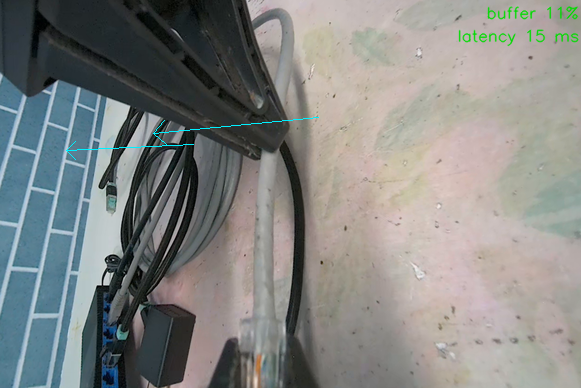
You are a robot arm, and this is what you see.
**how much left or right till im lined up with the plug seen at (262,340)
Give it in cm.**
right: 0.2

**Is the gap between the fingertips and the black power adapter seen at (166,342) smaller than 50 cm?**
Yes.

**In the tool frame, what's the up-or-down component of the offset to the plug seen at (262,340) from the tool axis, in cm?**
up: 0.8

